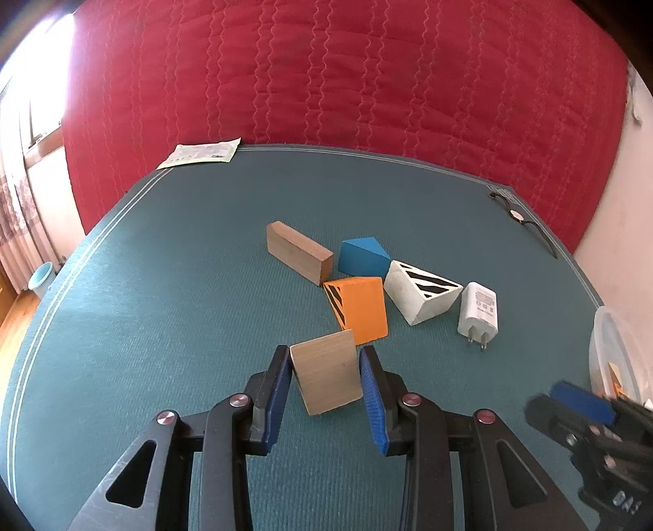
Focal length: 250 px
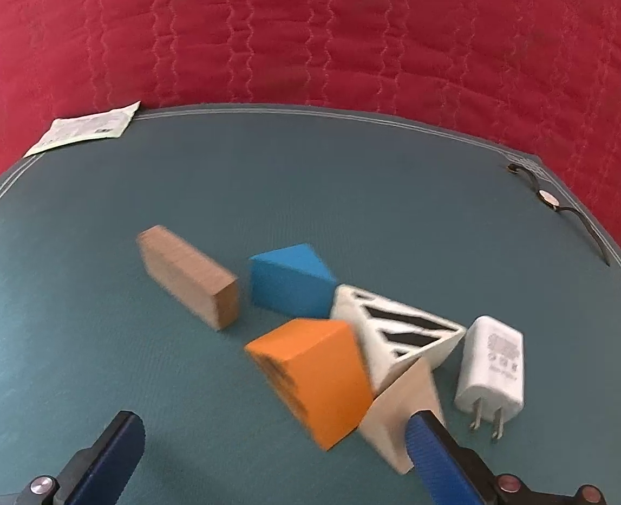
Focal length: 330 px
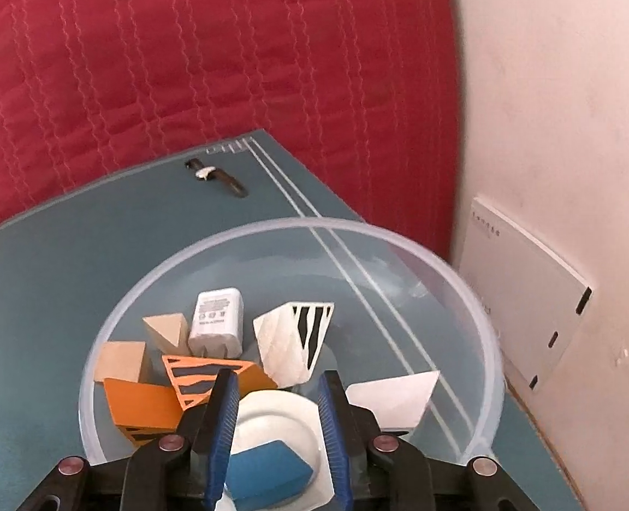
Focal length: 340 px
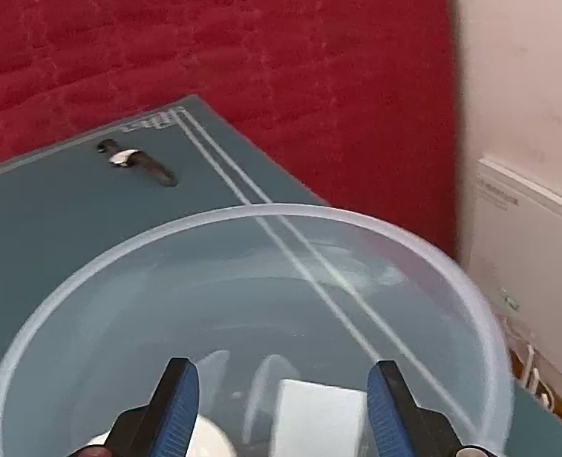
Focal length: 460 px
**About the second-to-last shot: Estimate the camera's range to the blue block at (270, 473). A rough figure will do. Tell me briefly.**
Maybe 11 centimeters.

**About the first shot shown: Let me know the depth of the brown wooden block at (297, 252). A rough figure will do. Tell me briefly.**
Its depth is about 19 centimeters.

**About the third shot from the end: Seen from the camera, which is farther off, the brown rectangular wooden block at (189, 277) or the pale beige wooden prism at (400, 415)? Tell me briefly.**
My answer is the brown rectangular wooden block.

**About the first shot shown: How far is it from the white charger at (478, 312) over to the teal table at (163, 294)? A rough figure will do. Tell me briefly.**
About 25 centimeters apart.

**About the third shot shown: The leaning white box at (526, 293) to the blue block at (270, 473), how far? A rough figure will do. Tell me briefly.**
I'd say 77 centimeters.

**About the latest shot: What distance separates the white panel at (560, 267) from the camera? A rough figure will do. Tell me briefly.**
Roughly 71 centimeters from the viewpoint.

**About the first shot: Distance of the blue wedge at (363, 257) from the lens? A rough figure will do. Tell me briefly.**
Somewhere near 19 centimeters.

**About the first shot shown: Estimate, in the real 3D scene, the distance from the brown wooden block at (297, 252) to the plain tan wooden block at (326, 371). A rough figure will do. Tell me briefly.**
Around 10 centimeters, point to point.

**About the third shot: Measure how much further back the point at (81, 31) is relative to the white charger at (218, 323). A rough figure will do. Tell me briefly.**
20 centimeters more distance.

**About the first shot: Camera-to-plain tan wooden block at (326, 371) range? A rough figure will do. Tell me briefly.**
It's 11 centimeters away.

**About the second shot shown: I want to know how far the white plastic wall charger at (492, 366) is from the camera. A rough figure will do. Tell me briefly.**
Its depth is about 13 centimeters.

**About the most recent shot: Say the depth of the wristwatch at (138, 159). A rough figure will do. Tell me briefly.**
Roughly 43 centimeters.

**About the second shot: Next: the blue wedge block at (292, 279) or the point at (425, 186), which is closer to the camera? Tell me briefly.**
The blue wedge block at (292, 279) is nearer.

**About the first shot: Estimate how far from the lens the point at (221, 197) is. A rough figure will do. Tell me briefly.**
The point at (221, 197) sits about 28 centimeters away.

